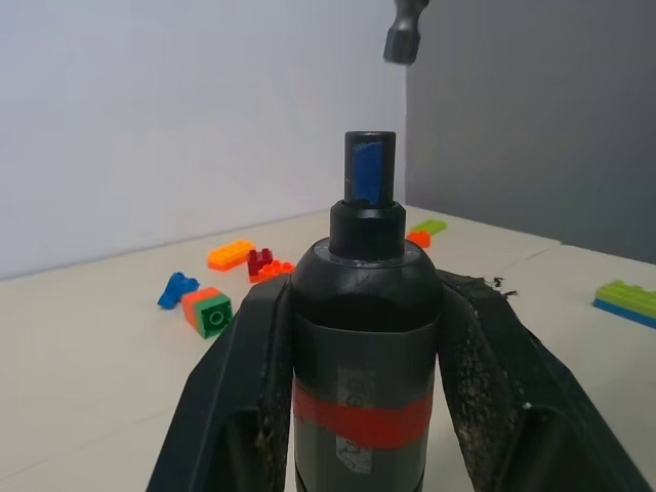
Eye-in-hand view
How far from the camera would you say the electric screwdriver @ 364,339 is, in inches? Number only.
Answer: 3.1
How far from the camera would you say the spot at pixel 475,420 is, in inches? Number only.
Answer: 2.8
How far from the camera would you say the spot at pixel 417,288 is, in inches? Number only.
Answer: 3.2
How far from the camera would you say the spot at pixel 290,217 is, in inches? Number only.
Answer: 29.6
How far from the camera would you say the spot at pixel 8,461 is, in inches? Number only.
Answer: 9.7
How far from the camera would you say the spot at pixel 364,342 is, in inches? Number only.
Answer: 3.1
